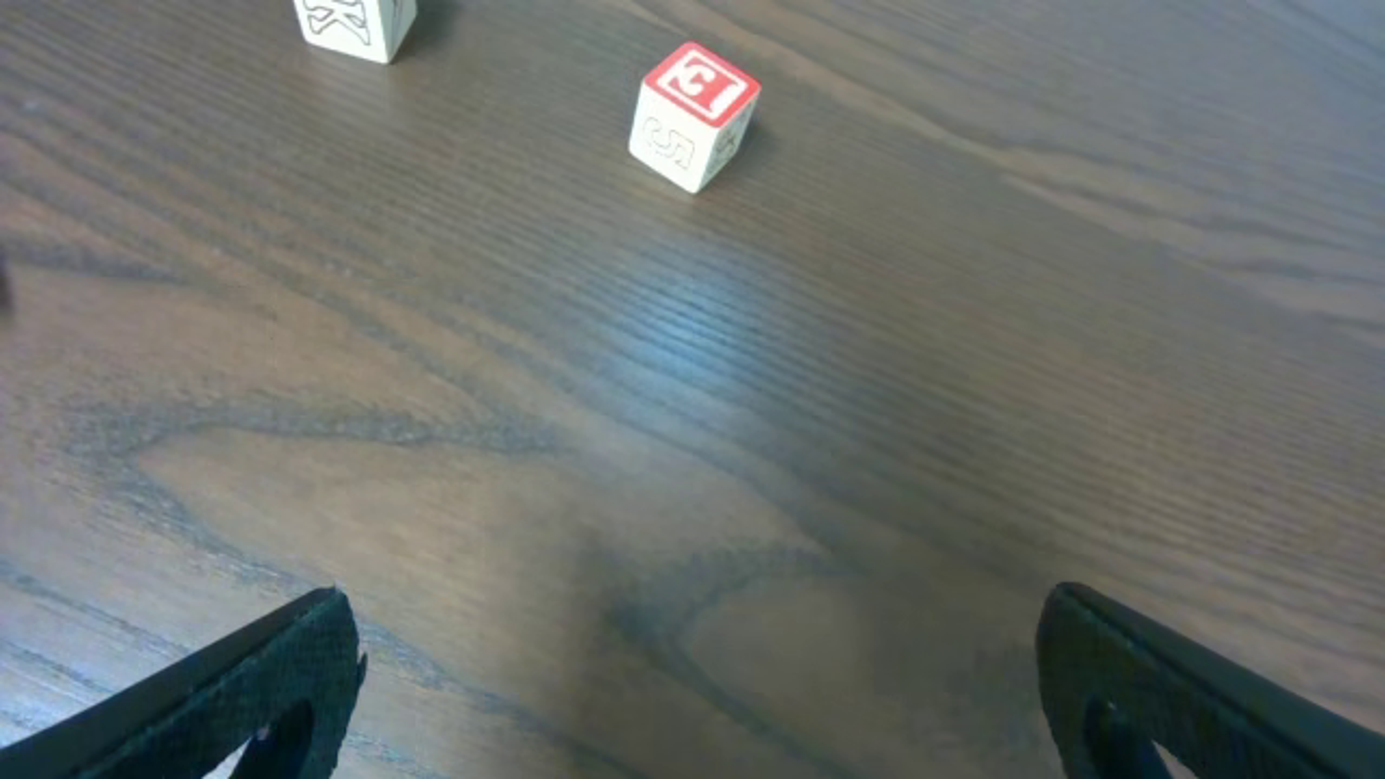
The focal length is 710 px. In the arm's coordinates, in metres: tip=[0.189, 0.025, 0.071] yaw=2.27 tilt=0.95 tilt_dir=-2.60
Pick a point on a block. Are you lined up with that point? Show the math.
Block: pixel (700, 96)
Spot straight below the gripper: (610, 699)
Error right in the picture: about 0.014 m
Error up in the picture: about 0.172 m
Picture right, in the arm's axes = (cos(yaw), sin(yaw)) = (cos(2.27), sin(2.27)) = (-0.644, 0.765)
Picture up, in the arm's axes = (-sin(yaw), cos(yaw)) = (-0.765, -0.644)
Move = error right * picture right + error up * picture up = 0.014 * (-0.644, 0.765) + 0.172 * (-0.765, -0.644) = (-0.141, -0.100) m
New position = tip + move = (0.189, 0.025) + (-0.141, -0.100) = (0.048, -0.075) m
Distance to move = sqrt((-0.141)^2 + (-0.100)^2) = 0.173 m
Lined up (within 0.02 m)? 0.173 >= 0.02, so no
